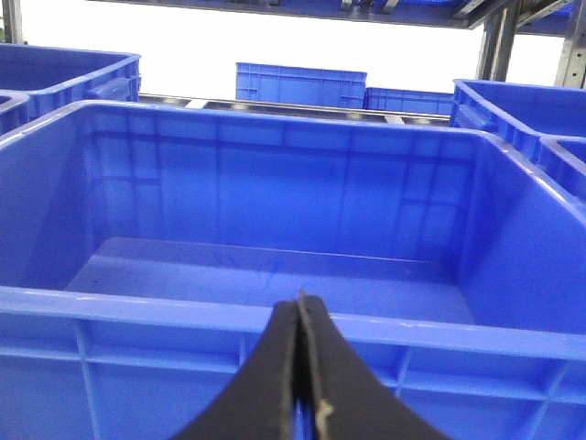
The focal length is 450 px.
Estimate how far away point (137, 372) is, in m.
0.201
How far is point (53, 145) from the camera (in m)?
0.401
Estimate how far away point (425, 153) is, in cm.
46.1
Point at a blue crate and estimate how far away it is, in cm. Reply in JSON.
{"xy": [265, 82], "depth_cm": 138.5}
